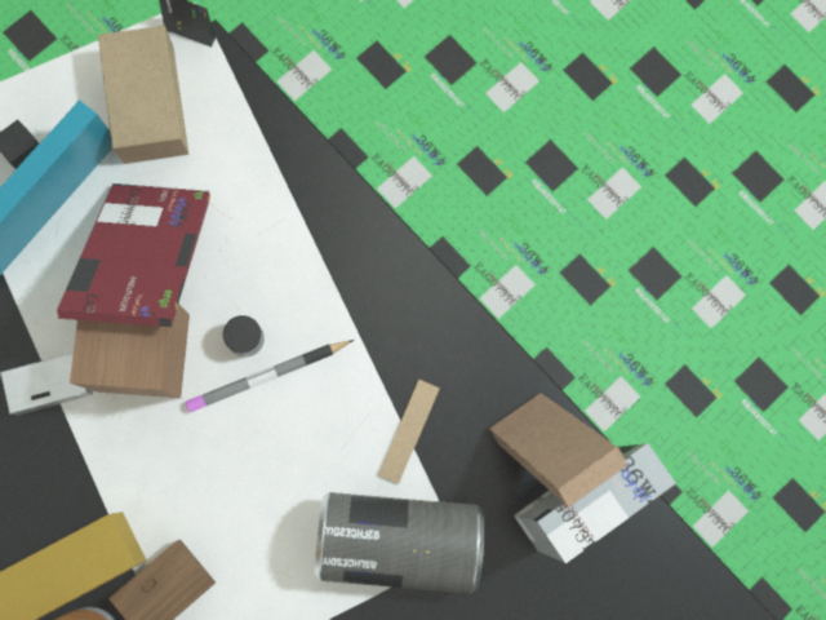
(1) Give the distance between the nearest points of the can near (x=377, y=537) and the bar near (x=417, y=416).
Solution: 2cm
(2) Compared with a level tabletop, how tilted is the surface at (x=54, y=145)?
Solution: 0°
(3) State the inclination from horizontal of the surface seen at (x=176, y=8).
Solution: 79°
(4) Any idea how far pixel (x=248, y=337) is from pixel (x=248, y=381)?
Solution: 4cm
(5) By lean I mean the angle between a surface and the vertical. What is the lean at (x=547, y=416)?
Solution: 25°
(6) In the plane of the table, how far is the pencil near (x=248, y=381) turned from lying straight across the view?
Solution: 23°
